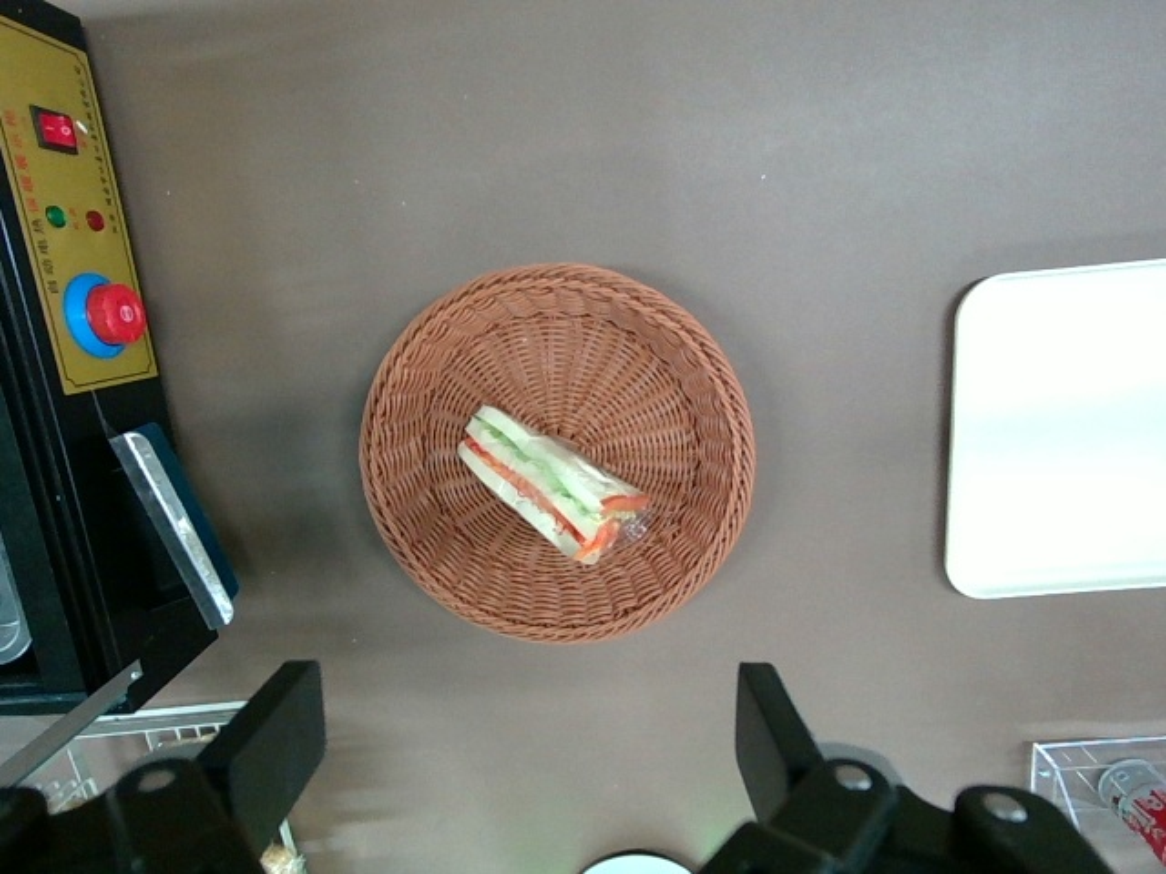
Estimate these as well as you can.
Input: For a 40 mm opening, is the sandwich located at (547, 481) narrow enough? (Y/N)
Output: N
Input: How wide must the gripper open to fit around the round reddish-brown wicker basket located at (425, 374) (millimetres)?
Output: 291 mm
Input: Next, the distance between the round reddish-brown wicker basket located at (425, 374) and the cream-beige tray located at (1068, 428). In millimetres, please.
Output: 502 mm
